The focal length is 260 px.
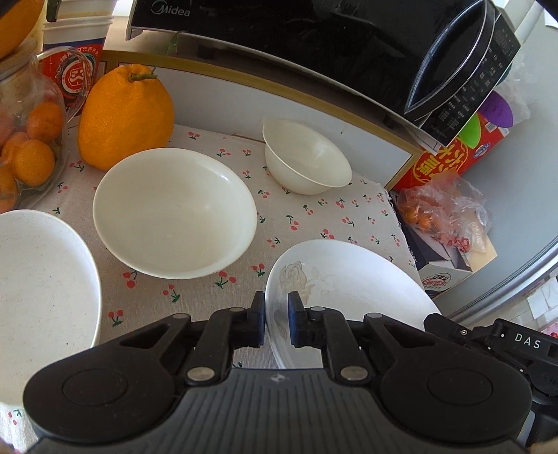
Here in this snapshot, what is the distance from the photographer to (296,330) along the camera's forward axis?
10.3 centimetres

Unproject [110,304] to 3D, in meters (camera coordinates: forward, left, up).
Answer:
(0.144, 0.111, -0.045)

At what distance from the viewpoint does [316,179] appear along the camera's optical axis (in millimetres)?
309

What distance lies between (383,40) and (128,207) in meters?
0.303

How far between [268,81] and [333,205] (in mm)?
175

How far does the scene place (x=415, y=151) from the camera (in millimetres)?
388

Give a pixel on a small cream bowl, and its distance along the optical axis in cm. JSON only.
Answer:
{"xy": [307, 157], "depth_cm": 31.2}

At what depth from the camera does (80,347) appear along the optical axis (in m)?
0.117

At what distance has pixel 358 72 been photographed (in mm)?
238

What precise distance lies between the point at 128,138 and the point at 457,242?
664 mm

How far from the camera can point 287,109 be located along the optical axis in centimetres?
30.9

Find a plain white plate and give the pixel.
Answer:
(42,286)

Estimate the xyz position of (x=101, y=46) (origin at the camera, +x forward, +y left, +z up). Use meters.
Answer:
(0.169, 0.185, 0.201)

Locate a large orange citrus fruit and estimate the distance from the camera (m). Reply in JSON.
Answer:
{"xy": [126, 115], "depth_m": 0.157}

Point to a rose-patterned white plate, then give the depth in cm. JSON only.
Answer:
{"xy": [349, 279], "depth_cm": 19.8}

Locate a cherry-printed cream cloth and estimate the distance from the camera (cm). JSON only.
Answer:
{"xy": [307, 224], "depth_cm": 27.0}

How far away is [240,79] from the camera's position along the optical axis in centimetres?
26.9

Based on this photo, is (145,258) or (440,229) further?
(440,229)

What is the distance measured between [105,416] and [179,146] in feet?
0.887

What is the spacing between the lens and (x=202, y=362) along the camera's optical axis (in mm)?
64

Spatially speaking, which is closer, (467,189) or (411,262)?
(411,262)

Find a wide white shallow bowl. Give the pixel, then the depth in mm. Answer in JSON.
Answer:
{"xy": [174, 213], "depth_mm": 207}

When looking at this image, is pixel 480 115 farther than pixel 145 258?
Yes
